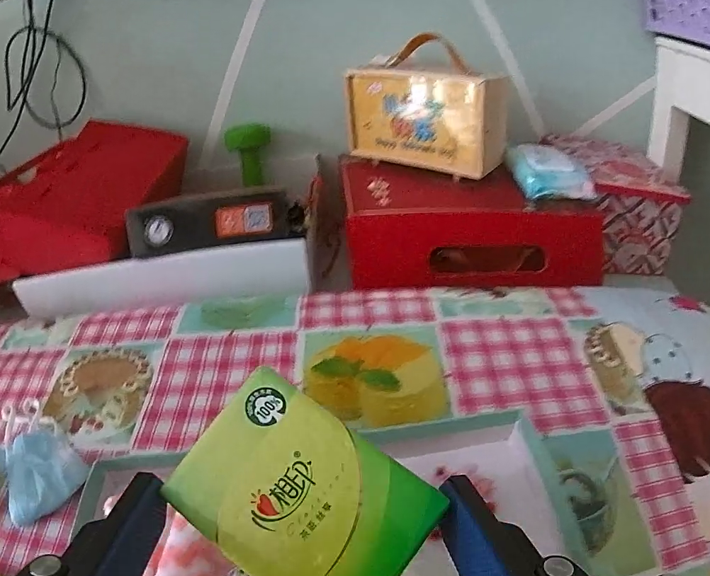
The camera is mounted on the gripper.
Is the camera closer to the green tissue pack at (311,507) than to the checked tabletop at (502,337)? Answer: yes
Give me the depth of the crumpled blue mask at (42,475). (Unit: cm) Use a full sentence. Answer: From where the picture was taken, the crumpled blue mask at (42,475) is about 23.7 cm away.
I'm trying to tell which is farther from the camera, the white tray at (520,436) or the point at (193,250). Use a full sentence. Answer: For the white tray at (520,436) versus the point at (193,250), the deeper object is the point at (193,250).
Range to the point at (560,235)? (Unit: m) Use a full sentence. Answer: Measured from the camera, the point at (560,235) is 0.495 m away.
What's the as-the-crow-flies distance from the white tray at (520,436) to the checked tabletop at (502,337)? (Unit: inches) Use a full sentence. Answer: Going straight from the white tray at (520,436) to the checked tabletop at (502,337) covers 4.6 in.
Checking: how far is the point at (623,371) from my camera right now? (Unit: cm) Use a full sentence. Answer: The range from the camera to the point at (623,371) is 32.3 cm.
